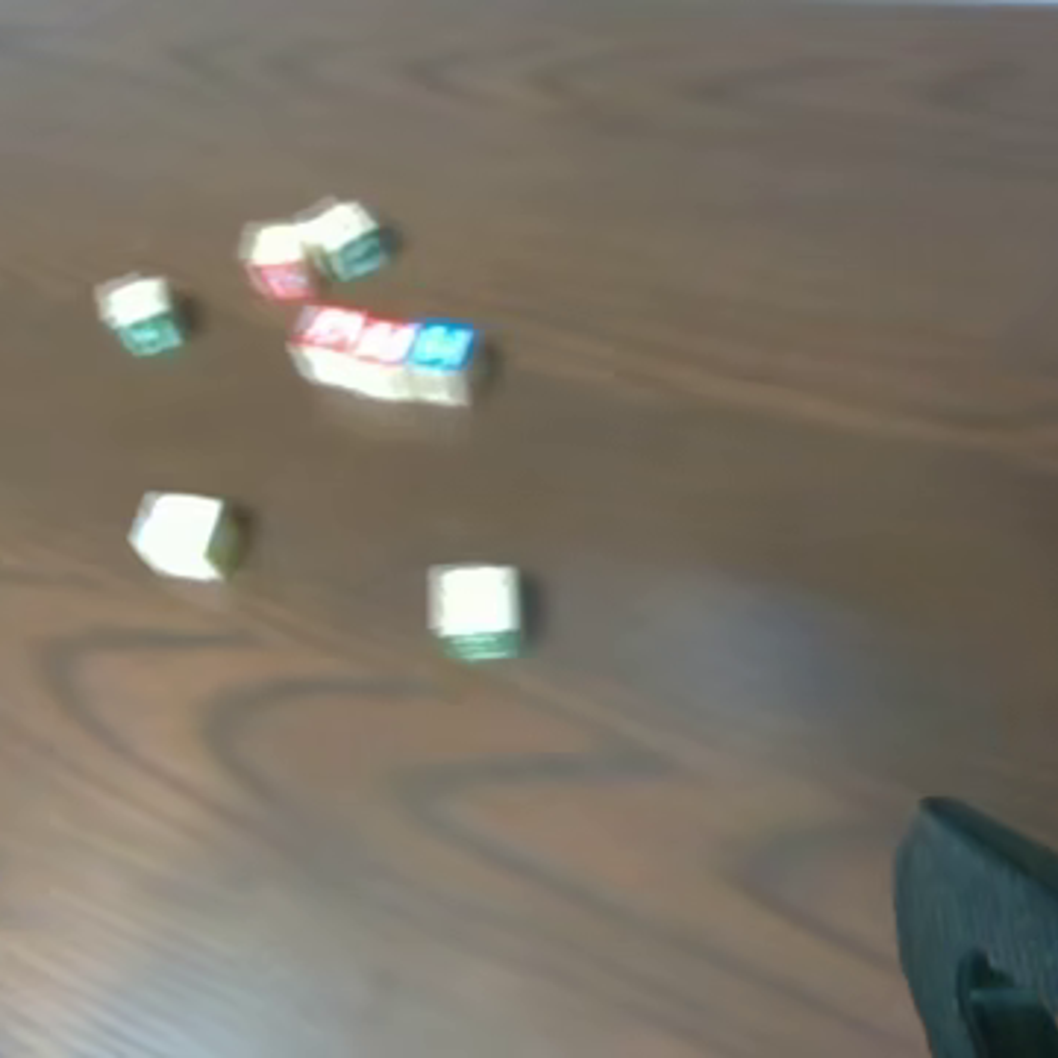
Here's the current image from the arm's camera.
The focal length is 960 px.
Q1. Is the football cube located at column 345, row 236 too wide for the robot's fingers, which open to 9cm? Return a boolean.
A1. false

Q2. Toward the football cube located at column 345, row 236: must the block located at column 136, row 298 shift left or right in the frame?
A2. right

